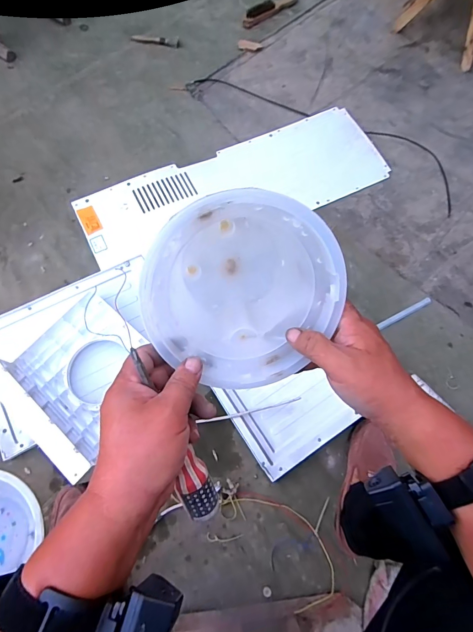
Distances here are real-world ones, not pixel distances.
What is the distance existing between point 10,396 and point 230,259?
0.619 m

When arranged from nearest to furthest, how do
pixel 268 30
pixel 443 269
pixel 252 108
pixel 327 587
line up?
pixel 327 587 → pixel 443 269 → pixel 252 108 → pixel 268 30

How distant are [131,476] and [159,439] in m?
0.030

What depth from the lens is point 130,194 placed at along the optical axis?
0.910 m

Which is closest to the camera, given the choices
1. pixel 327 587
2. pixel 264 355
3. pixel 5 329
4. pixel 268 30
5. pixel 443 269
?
pixel 264 355

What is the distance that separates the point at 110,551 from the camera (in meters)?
0.223

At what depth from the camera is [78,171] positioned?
920mm

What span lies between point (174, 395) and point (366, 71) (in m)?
1.298

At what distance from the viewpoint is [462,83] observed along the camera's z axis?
1.126m

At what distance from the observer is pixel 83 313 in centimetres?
76.7

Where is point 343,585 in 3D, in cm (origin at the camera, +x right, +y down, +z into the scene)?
(20.6, 51.9, 66.7)

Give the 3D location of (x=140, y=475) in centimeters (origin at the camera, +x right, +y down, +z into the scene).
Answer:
(-6.7, 11.1, 23.9)

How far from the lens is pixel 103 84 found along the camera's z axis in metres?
1.017

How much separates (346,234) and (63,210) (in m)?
0.732

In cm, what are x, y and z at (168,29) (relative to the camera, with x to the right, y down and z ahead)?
(-21.5, -89.7, 109.6)

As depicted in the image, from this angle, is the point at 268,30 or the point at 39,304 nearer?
the point at 39,304

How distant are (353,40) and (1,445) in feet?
5.090

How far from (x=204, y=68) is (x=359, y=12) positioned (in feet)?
2.059

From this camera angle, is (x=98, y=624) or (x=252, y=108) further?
(x=252, y=108)

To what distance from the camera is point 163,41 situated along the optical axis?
3.573 ft

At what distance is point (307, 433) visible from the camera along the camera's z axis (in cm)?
71.8

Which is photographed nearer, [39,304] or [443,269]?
[39,304]

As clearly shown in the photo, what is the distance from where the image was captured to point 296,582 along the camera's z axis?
66.2cm
